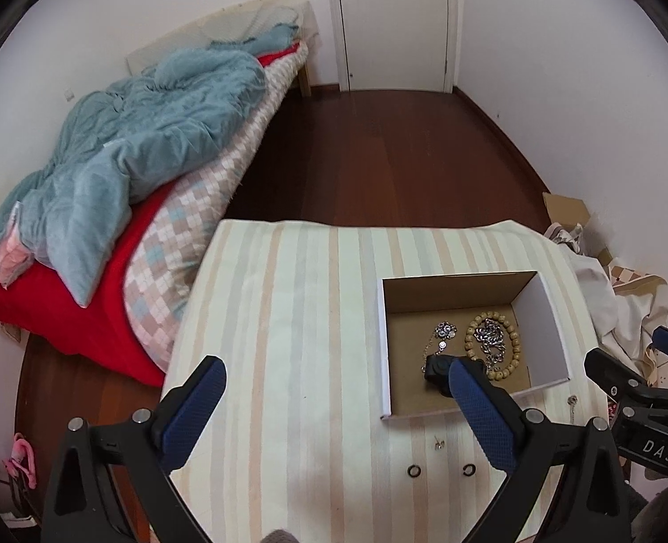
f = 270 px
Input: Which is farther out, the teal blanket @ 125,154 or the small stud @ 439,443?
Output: the teal blanket
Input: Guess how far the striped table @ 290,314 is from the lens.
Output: around 12.2 inches
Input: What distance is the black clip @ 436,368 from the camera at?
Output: around 8.1 inches
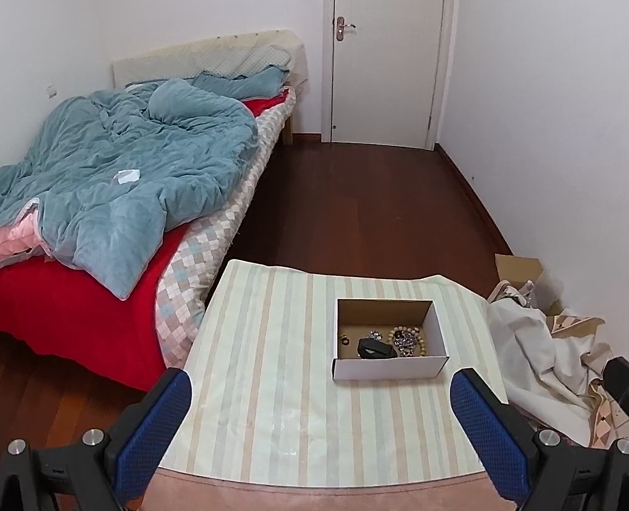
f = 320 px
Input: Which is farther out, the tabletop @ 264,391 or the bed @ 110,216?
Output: the bed
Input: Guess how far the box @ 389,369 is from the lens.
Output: around 18.3 inches
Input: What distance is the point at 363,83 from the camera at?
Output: around 84.3 inches
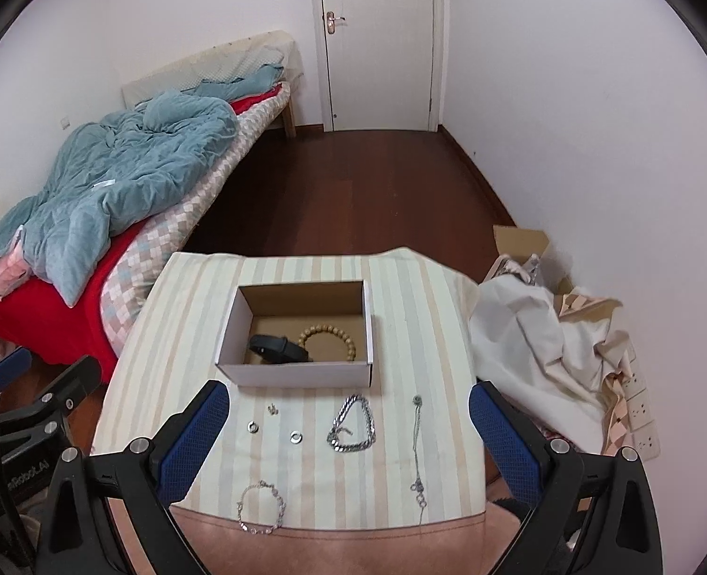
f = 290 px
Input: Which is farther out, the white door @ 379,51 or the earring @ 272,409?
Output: the white door
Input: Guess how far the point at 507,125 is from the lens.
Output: around 42.3 inches
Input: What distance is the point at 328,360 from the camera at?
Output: around 14.8 inches
